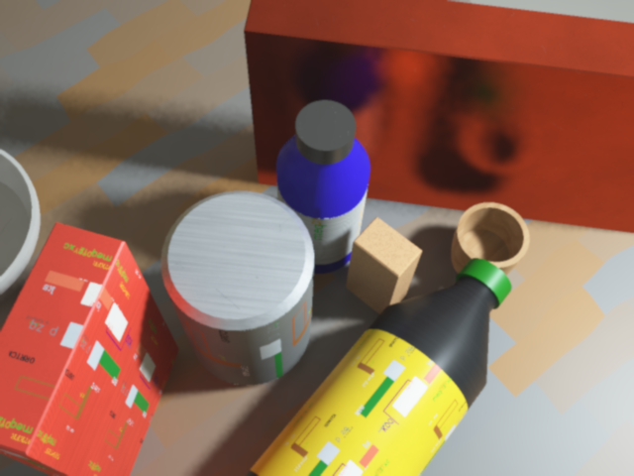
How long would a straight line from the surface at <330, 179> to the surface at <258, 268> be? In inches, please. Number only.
2.5
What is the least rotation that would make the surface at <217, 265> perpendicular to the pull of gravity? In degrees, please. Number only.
0
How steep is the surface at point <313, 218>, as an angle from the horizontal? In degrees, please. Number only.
89
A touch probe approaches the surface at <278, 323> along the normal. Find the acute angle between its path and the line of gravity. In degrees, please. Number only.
89
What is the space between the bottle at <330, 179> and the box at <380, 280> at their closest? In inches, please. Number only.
0.4
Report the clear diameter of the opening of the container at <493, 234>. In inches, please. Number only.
1.5
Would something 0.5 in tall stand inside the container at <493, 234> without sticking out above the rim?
yes
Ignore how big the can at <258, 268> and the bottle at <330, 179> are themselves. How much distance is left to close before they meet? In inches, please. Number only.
0.5
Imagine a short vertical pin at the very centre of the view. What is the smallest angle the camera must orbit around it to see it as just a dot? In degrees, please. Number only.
26
